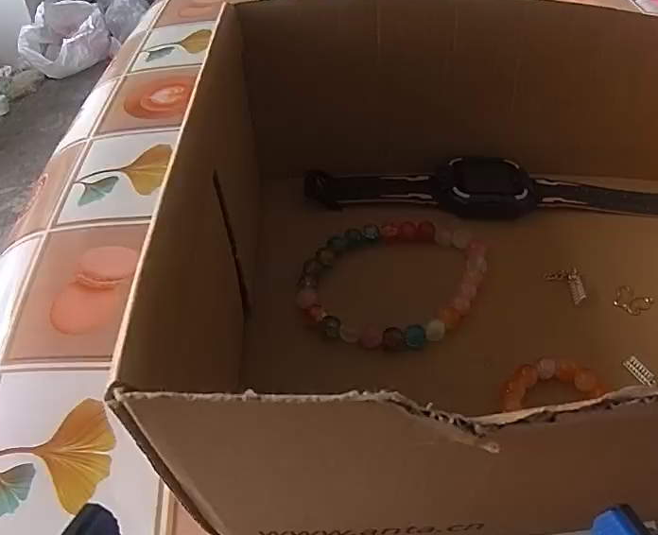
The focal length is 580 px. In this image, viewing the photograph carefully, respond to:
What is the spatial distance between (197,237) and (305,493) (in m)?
0.087

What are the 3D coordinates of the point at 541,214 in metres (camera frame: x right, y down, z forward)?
(0.116, -0.032, 0.307)

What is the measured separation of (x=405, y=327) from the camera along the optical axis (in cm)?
25.8

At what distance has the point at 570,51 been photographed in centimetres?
27.6

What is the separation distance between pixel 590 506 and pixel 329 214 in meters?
0.199

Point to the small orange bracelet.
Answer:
(552,383)

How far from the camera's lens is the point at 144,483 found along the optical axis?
0.699 ft

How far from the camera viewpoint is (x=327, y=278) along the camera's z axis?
0.280 m

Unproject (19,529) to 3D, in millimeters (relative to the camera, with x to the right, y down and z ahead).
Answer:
(-130, 103, 198)

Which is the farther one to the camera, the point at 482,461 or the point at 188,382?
the point at 188,382

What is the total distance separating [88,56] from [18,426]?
1.504 metres

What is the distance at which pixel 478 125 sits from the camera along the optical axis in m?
0.309

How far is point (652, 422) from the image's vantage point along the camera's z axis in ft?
0.382

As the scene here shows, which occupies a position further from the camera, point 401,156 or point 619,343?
point 401,156

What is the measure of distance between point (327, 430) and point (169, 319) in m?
0.058

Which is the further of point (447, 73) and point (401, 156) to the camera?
point (401, 156)

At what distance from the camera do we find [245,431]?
0.120 meters

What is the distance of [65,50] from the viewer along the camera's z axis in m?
1.420
